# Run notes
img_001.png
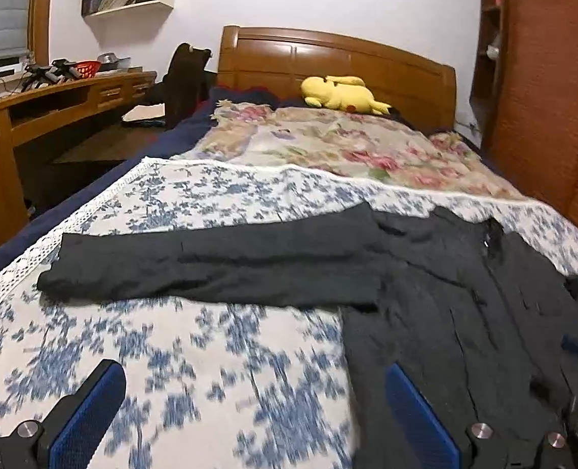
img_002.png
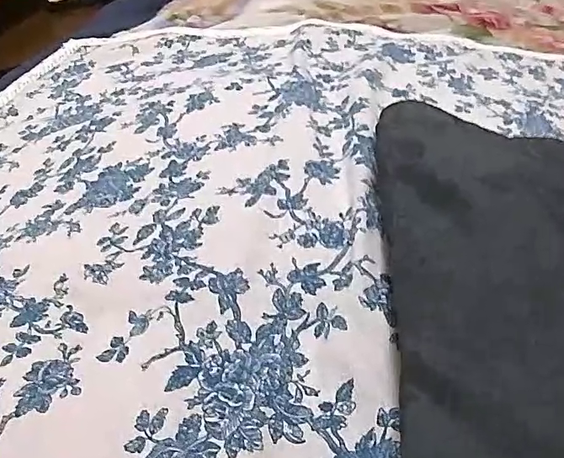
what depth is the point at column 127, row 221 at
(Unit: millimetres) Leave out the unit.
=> 306
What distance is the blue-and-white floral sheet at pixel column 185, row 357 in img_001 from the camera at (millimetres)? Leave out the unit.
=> 245
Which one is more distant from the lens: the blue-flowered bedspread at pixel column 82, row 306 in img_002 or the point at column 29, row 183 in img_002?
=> point at column 29, row 183 in img_002
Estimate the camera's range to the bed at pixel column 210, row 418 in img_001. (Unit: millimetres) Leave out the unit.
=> 196
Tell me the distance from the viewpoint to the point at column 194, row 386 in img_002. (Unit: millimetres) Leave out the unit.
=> 198
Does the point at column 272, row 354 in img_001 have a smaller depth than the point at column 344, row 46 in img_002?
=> Yes.
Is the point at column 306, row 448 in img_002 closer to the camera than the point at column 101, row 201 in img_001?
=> Yes.
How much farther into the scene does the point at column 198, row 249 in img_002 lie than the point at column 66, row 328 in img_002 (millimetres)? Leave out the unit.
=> 44
